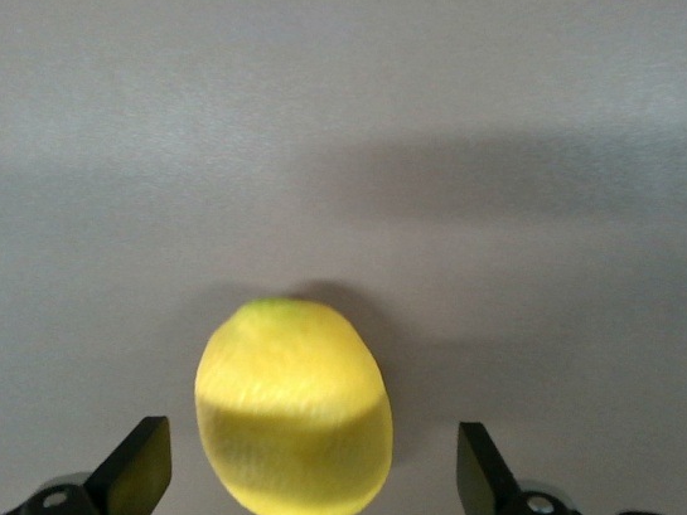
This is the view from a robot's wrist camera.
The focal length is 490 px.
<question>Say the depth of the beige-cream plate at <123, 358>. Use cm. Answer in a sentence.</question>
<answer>The camera can't see the beige-cream plate from here.</answer>
